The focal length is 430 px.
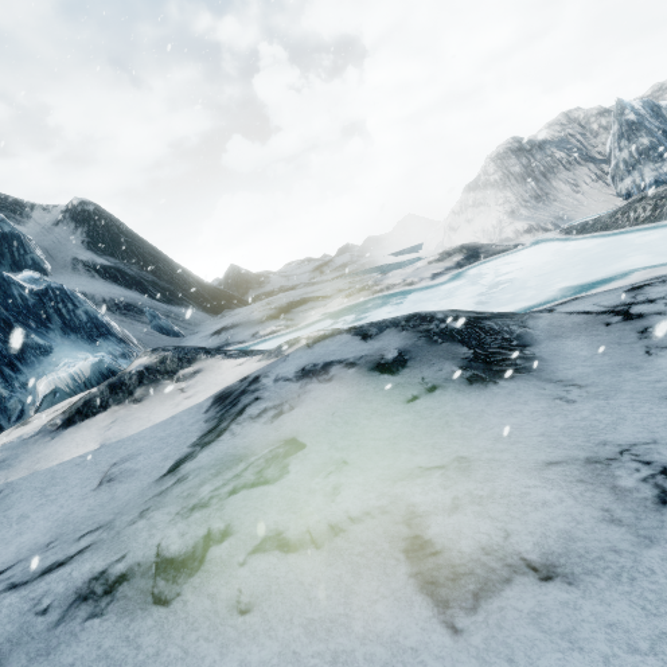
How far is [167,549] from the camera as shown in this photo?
11.3 feet

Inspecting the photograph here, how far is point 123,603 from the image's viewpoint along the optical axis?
303 cm

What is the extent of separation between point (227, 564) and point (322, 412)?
7.84 feet

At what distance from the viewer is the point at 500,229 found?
2157 cm

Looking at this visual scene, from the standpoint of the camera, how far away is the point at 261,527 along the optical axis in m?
3.39

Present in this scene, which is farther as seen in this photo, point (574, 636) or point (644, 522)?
point (644, 522)

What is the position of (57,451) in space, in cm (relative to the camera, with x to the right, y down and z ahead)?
(-504, 216, 754)

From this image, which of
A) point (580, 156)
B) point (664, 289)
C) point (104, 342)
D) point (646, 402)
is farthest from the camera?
point (580, 156)

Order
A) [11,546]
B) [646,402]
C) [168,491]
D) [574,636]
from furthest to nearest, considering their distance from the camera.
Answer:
[11,546] > [168,491] > [646,402] > [574,636]

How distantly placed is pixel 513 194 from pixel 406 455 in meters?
23.3

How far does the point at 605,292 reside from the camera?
780cm

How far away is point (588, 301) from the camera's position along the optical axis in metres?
7.38

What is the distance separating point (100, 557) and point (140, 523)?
1.44ft

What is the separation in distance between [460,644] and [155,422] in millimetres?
6645

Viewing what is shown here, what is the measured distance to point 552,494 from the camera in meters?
2.85

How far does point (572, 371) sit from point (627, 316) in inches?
74.4

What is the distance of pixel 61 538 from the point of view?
4422mm

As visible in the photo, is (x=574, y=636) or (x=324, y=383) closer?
(x=574, y=636)

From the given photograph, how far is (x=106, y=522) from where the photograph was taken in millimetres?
4310

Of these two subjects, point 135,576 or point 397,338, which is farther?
point 397,338

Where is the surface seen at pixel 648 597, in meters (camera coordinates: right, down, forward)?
(1.51, 1.27, 2.05)

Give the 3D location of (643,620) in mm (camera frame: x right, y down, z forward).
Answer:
(1422, 1326, 1966)

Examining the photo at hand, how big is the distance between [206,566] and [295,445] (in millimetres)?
1617
